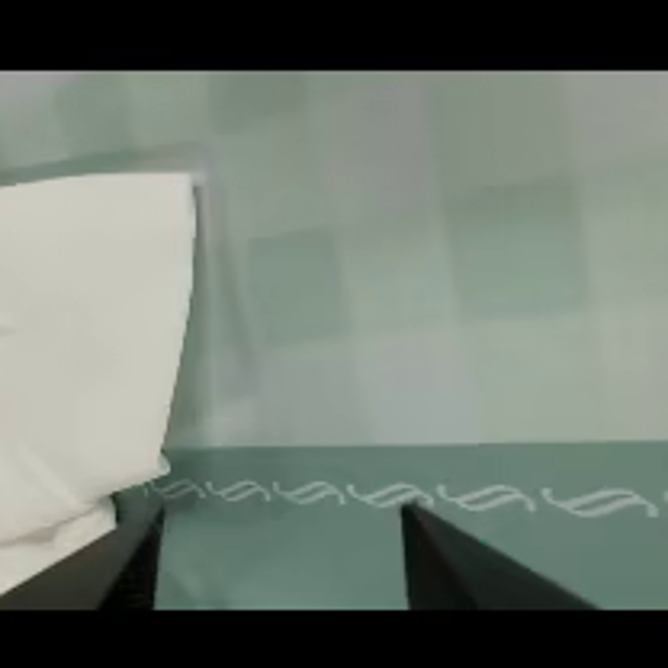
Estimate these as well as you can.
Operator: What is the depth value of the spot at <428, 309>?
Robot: 23.8 cm
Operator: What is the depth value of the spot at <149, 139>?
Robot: 28.0 cm
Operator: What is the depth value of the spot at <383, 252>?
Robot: 24.2 cm
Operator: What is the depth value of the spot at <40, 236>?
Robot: 30.0 cm
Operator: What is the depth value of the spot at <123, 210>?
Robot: 28.4 cm
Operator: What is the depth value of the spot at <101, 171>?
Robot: 29.5 cm
